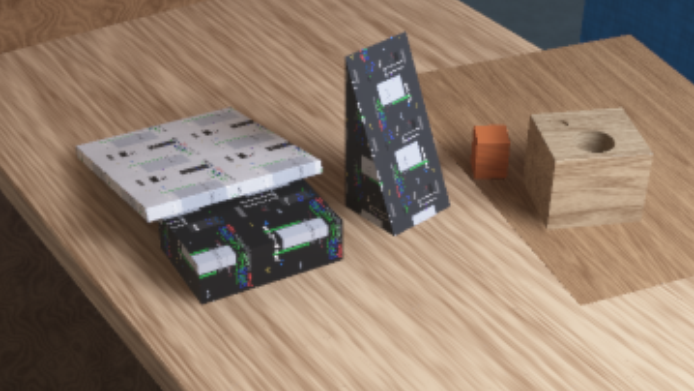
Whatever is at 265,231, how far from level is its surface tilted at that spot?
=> 0°
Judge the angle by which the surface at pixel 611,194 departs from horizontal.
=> 90°
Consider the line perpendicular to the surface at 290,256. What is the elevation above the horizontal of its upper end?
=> 0°
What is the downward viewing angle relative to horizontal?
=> 34°
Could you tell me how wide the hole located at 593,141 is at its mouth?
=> 3 centimeters
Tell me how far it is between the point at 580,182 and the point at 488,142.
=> 10 centimeters
